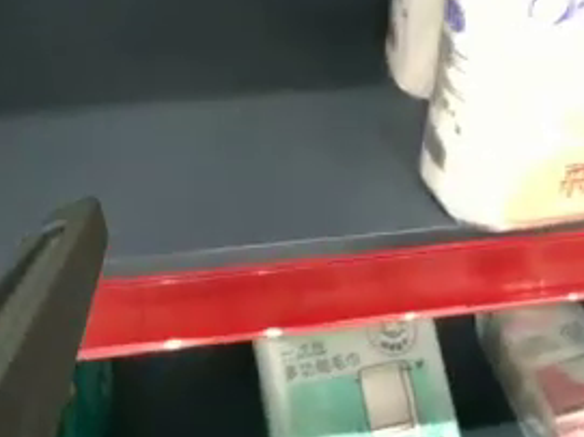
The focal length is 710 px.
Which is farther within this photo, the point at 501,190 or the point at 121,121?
the point at 121,121

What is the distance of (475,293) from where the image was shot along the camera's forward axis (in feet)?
1.194

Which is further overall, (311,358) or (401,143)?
(311,358)

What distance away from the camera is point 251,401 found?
698 millimetres

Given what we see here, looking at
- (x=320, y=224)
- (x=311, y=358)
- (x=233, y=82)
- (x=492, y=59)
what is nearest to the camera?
(x=492, y=59)

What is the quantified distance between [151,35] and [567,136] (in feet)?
0.925

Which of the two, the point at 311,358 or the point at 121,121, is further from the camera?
the point at 311,358

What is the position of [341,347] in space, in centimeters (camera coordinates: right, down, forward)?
(4.6, 11.7, 63.8)

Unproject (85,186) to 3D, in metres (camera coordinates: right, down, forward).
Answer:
(-0.107, -0.017, 0.376)

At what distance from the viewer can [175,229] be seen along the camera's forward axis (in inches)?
13.89

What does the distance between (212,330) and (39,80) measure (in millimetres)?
203

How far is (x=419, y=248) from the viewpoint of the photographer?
0.351 meters

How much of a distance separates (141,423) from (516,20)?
540 mm

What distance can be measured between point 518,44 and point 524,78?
1.7 centimetres

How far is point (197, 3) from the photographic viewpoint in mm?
506

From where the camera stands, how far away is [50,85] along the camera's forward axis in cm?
44.2

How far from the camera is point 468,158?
0.322m

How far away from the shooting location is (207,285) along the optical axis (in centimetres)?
33.8

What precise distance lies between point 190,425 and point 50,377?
0.609 meters

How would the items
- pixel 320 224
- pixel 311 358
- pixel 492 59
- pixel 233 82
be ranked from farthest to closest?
pixel 311 358, pixel 233 82, pixel 320 224, pixel 492 59

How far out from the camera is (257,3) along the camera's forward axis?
0.509 meters

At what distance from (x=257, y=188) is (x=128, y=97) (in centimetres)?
11.2

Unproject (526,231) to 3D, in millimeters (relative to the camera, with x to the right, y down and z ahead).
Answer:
(121, 7, 359)
